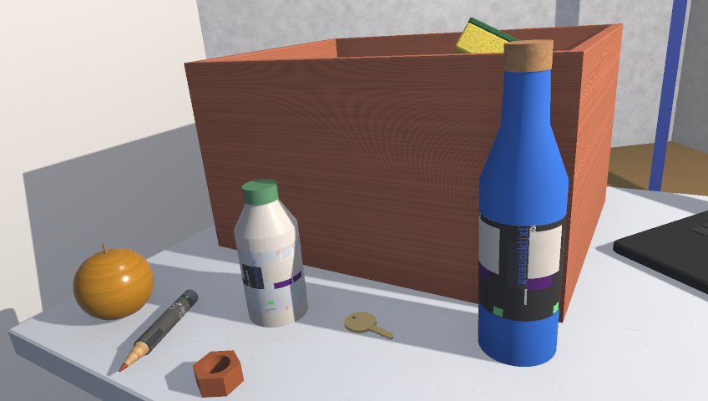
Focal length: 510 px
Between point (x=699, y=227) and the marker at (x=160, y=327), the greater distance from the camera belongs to point (x=699, y=227).
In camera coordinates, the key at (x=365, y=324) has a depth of 17 inches.
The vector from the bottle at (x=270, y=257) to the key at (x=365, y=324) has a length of 4 inches.
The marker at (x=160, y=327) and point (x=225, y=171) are 8 inches apart.
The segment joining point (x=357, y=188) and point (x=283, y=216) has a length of 3 inches.
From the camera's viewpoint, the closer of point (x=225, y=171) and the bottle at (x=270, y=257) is the bottle at (x=270, y=257).
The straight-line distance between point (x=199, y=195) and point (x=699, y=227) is 35 inches.
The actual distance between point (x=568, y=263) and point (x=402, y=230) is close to 6 inches.
